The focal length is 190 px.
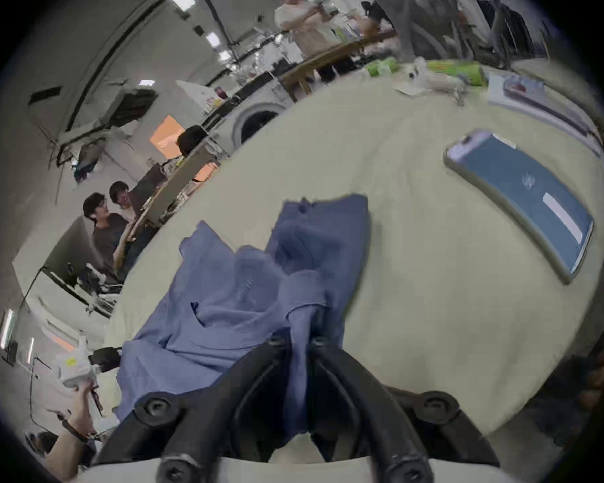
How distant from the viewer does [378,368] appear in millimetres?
89

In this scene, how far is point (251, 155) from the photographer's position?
0.554 m

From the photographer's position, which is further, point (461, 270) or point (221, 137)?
point (221, 137)

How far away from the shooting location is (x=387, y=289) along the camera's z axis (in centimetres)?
11.5

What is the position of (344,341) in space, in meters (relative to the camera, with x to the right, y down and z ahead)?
(0.028, 0.064, 0.110)

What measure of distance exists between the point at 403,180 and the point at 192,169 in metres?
1.349

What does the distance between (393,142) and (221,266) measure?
0.853 feet

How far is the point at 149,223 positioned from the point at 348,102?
1.715 metres

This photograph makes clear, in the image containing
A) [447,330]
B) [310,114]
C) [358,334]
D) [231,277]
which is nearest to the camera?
[447,330]

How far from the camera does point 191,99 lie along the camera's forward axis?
3976 millimetres

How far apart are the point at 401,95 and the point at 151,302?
0.687 m

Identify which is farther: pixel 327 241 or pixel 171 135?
pixel 171 135

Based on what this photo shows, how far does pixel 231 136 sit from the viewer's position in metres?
1.119

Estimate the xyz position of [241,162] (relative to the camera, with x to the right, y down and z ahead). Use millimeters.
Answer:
(-194, -258, 571)

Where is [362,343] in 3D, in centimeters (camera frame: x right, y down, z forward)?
(3.8, 6.2, 10.4)

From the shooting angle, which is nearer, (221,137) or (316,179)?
(316,179)

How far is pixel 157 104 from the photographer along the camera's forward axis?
3.590 meters

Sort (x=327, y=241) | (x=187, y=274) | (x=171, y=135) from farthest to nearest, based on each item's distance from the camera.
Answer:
(x=171, y=135)
(x=187, y=274)
(x=327, y=241)

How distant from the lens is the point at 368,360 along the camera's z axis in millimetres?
96

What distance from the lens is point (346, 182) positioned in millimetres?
197

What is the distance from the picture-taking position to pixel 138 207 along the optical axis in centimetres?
103.7

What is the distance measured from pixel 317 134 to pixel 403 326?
0.349 metres

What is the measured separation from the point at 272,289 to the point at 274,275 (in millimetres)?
12
